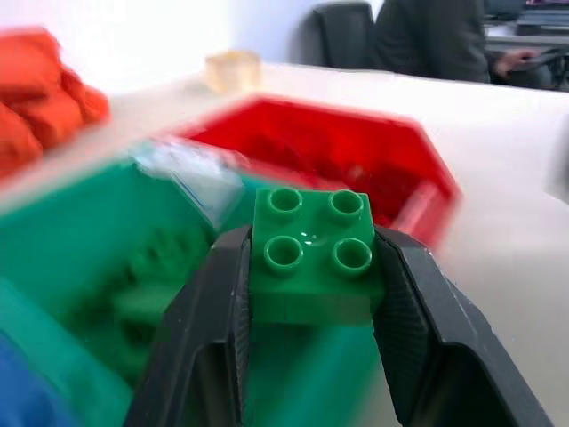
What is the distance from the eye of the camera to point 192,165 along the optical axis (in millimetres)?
223

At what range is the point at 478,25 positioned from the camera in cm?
88.6

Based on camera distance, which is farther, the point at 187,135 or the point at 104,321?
the point at 187,135

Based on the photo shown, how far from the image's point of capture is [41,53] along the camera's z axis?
42.4 cm

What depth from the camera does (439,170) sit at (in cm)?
25.6

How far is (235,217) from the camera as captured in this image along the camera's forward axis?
218 mm

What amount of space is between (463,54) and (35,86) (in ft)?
3.09

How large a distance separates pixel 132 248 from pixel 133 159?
0.187 feet

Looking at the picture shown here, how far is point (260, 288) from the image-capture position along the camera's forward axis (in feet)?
0.27

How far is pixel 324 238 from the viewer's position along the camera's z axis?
9.0 cm

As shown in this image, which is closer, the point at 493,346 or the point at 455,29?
the point at 493,346

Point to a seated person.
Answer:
(428, 40)

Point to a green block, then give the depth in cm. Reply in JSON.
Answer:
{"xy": [313, 253], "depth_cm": 8.7}

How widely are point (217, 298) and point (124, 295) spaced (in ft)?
0.53

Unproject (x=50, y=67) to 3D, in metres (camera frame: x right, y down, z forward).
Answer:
(-0.281, -0.179, 0.417)

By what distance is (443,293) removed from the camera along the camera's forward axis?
6.4cm

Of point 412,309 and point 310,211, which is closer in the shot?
point 412,309

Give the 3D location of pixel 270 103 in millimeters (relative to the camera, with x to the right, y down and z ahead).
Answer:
(-12, -103, 325)

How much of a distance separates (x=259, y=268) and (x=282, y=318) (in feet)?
0.05
